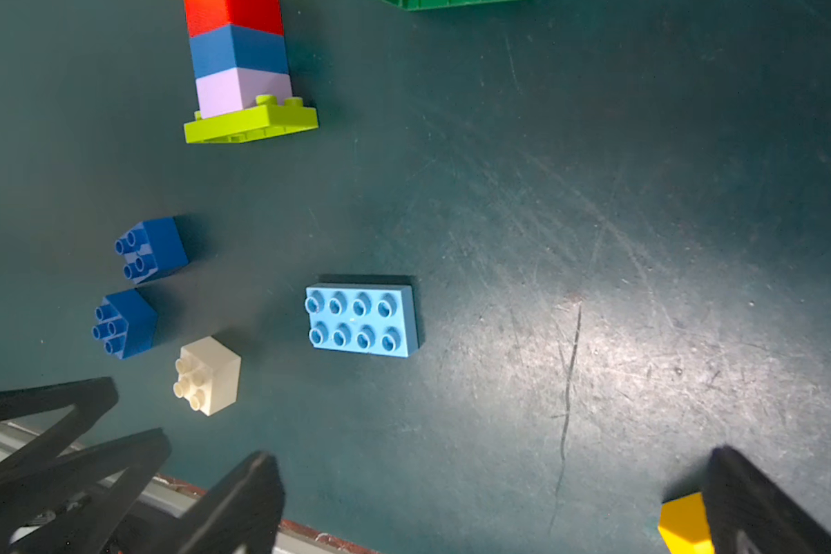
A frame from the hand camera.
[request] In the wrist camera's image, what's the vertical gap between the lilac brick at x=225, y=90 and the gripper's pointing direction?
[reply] Should be 38 mm up.
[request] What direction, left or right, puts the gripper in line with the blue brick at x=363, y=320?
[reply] Left!
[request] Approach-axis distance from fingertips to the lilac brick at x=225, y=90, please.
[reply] Around 167 mm to go.
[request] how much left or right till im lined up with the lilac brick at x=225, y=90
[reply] Probably 128 mm left.
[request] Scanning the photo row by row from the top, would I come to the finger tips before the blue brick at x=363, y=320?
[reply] No.
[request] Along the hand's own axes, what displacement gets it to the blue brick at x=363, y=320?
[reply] Move 62 mm left, 63 mm down and 128 mm forward.
